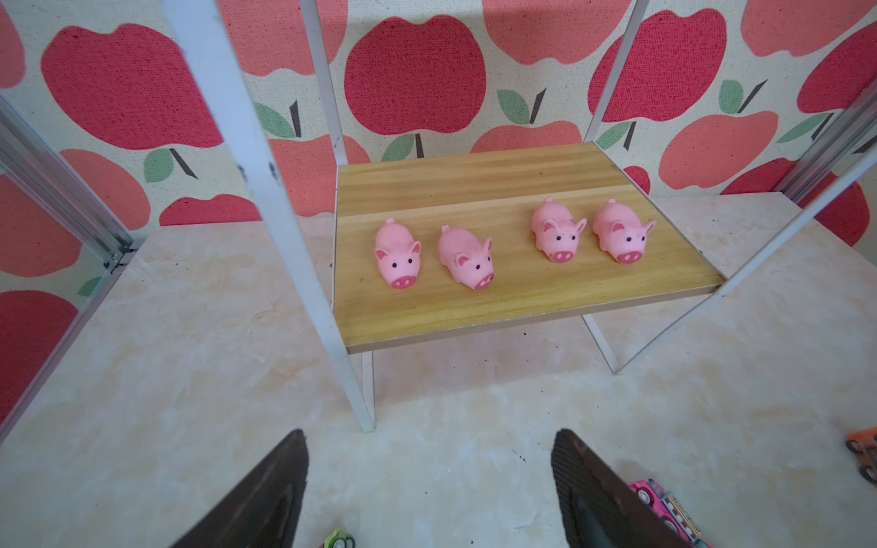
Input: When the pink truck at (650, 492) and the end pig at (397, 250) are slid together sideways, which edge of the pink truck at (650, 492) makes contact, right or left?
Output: left
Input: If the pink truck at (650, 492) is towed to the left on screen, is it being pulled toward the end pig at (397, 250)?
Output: yes
